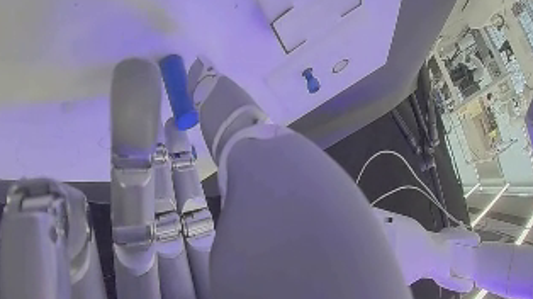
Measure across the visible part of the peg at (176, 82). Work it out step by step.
Actual size ≈ 4.2 cm
Opposite edges: (169, 55), (189, 128)
Apparent size = √((189 − 169)² + (128 − 55)²) = 76 px
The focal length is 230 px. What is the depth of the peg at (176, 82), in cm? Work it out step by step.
Distance = focal length × actual size / apparent size = 230 × 4.2 / 76 = 12.7 cm
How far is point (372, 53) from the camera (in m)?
0.250
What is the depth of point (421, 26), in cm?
23.0
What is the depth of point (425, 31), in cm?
24.6
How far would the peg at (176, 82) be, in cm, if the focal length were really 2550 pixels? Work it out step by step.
Distance = focal length × actual size / apparent size = 2550 × 4.2 / 76 = 140.9 cm
